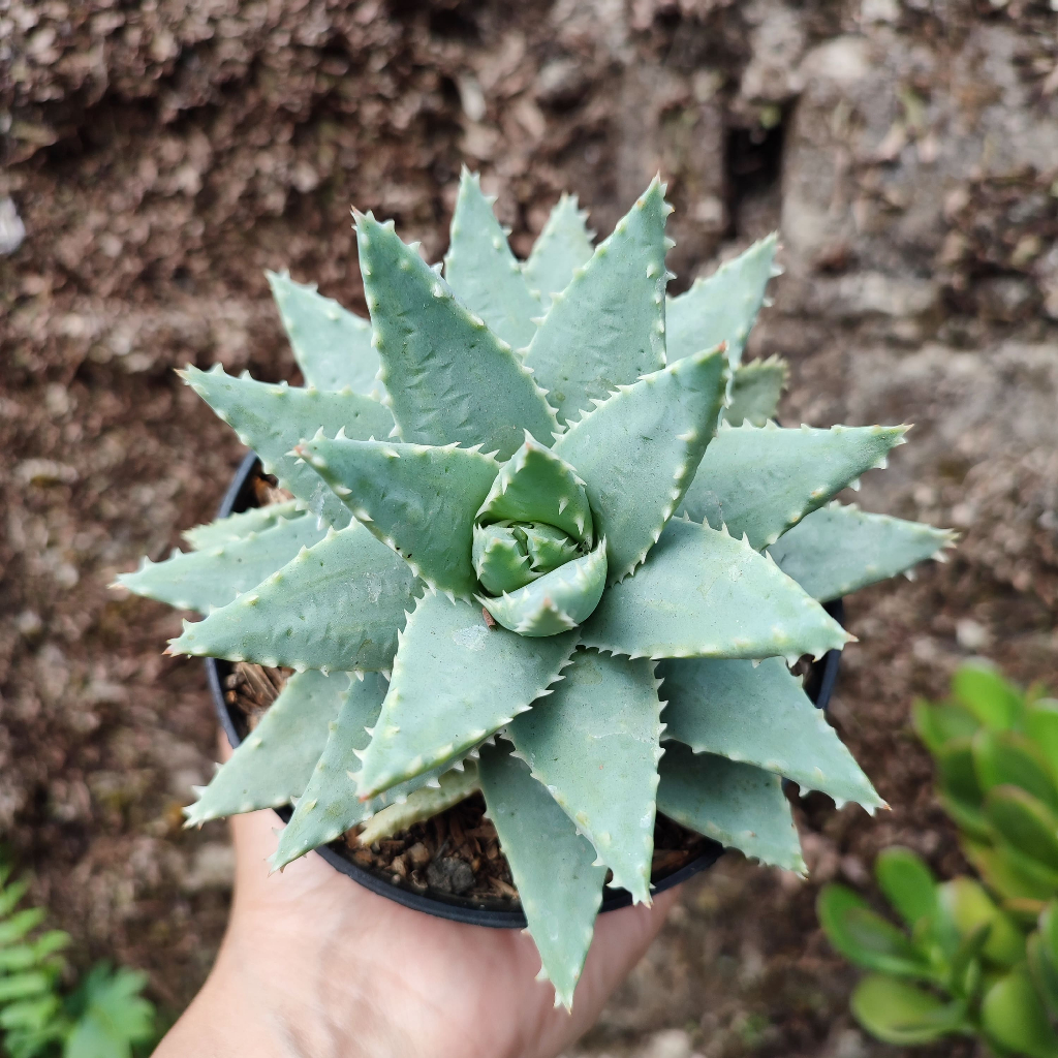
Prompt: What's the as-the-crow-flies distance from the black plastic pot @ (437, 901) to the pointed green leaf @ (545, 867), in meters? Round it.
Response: 0.05 m

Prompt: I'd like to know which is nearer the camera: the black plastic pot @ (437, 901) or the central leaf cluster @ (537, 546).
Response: the central leaf cluster

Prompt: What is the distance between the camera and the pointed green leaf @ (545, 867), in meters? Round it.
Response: 0.23 m

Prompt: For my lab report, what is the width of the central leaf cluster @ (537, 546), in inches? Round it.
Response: 1 in

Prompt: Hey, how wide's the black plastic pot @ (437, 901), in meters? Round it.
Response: 0.12 m

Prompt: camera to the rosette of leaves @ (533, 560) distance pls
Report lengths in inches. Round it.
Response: 9 in

